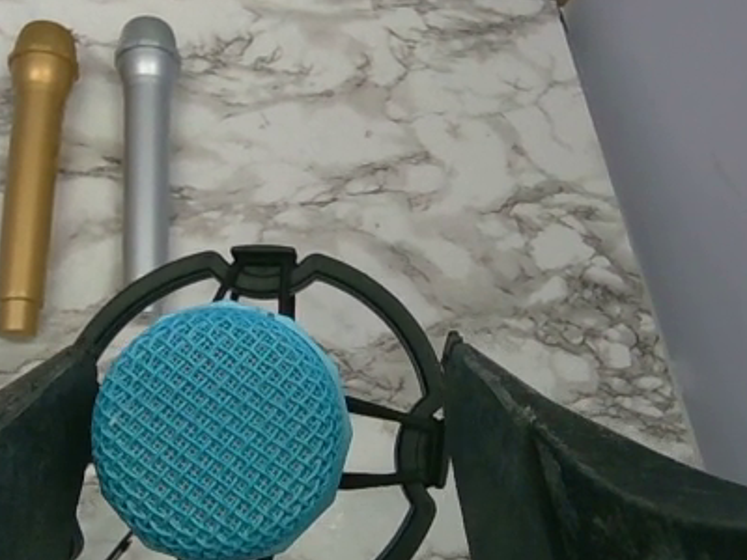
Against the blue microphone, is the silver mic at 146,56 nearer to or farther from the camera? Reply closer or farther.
farther

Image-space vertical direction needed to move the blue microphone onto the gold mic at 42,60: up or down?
up

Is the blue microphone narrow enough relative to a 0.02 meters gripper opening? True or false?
false

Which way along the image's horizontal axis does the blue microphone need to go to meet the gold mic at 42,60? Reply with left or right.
left

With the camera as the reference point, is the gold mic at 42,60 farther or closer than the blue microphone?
farther

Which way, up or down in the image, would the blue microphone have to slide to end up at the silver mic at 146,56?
up

